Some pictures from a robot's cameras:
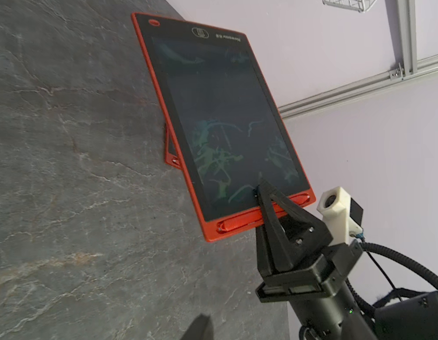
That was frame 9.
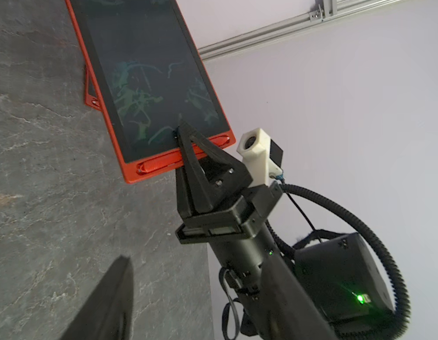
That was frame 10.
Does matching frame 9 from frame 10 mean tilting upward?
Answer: yes
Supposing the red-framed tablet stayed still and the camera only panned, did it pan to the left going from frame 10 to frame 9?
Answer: yes
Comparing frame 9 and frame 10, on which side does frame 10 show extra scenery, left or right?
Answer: right
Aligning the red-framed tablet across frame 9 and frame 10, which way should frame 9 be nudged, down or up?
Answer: up
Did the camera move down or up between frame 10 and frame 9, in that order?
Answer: up
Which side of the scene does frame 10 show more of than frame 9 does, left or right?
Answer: right
